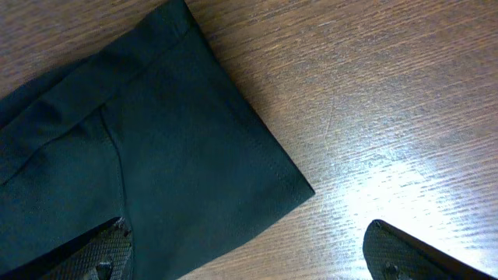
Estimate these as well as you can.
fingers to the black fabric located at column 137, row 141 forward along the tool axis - 0.063 m
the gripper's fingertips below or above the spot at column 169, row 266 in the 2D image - above
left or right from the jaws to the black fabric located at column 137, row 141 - left
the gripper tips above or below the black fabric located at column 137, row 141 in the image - below
